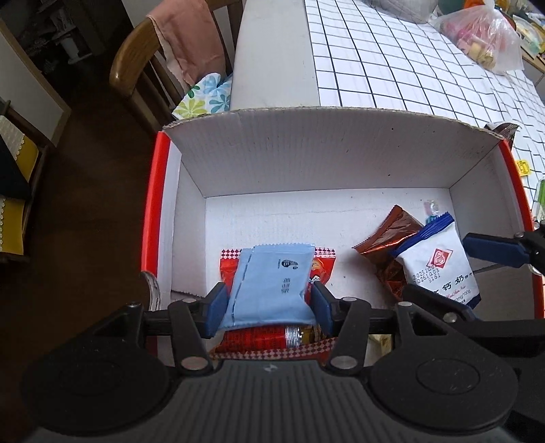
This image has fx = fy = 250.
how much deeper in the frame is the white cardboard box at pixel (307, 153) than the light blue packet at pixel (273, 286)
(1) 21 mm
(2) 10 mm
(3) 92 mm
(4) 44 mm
4
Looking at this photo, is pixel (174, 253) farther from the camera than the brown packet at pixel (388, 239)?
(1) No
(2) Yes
1
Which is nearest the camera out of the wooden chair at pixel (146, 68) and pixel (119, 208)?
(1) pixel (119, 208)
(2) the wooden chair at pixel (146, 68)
2
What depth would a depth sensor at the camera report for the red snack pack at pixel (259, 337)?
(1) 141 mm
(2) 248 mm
1
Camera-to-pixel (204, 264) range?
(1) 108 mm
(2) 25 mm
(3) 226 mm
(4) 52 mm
3
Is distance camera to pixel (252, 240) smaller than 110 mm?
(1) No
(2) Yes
1
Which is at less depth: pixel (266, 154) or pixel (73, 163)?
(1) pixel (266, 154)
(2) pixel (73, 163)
1
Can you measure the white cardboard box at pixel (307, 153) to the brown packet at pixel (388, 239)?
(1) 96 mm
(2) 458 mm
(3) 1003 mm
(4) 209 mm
1
